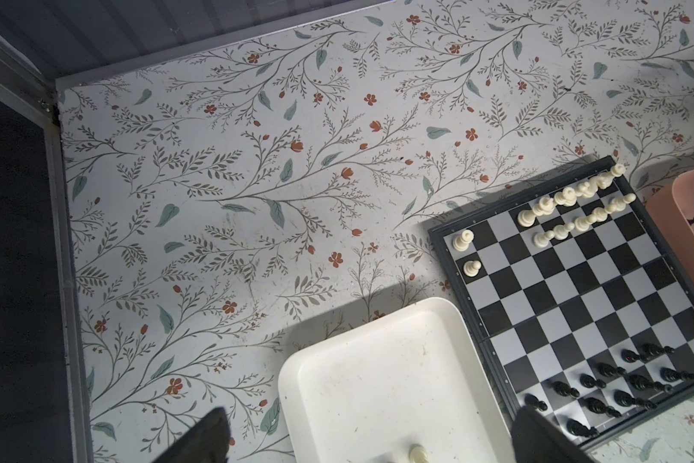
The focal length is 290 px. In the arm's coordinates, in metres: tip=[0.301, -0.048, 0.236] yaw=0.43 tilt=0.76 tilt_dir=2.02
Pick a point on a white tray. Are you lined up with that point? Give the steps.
White tray: at (388, 387)
Spot straight below the gripper: (370, 374)
Offset right in the picture ≈ 0.020 m
Offset up in the picture ≈ -0.012 m
Picture right, in the arm's axes = (cos(yaw), sin(yaw)) = (cos(0.43), sin(0.43)) = (0.909, 0.417)
Picture up, in the arm's axes = (-sin(yaw), cos(yaw)) = (-0.417, 0.909)
Move = offset right × picture right + offset up × picture up = 0.020 × (0.909, 0.417) + (-0.012) × (-0.417, 0.909) = (0.023, -0.003) m
Goal = tip + move = (0.301, -0.048) + (0.023, -0.003) = (0.324, -0.051) m
Length of the move = √(0.023² + (-0.003)²) = 0.023 m
Lined up (within 0.02 m)? 0.023 ≥ 0.02, so no
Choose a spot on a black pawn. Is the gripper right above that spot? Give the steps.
Black pawn: at (589, 382)
Spot straight below the gripper: (370, 374)
Offset right in the picture ≈ 0.220 m
Offset up in the picture ≈ -0.007 m
Picture right, in the arm's axes = (cos(yaw), sin(yaw)) = (cos(0.43), sin(0.43)) = (0.909, 0.417)
Picture up, in the arm's axes = (-sin(yaw), cos(yaw)) = (-0.417, 0.909)
Move = offset right × picture right + offset up × picture up = 0.220 × (0.909, 0.417) + (-0.007) × (-0.417, 0.909) = (0.203, 0.085) m
Goal = tip + move = (0.301, -0.048) + (0.203, 0.085) = (0.504, 0.037) m
Length of the move = √(0.203² + 0.085²) = 0.220 m
Lined up (within 0.02 m)? 0.220 ≥ 0.02, so no
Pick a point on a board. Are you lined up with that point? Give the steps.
Board: at (568, 303)
Spot straight below the gripper: (370, 374)
Offset right in the picture ≈ 0.214 m
Offset up in the picture ≈ 0.066 m
Picture right, in the arm's axes = (cos(yaw), sin(yaw)) = (cos(0.43), sin(0.43)) = (0.909, 0.417)
Picture up, in the arm's axes = (-sin(yaw), cos(yaw)) = (-0.417, 0.909)
Move = offset right × picture right + offset up × picture up = 0.214 × (0.909, 0.417) + 0.066 × (-0.417, 0.909) = (0.167, 0.149) m
Goal = tip + move = (0.301, -0.048) + (0.167, 0.149) = (0.468, 0.101) m
Length of the move = √(0.167² + 0.149²) = 0.224 m
Lined up (within 0.02 m)? 0.224 ≥ 0.02, so no
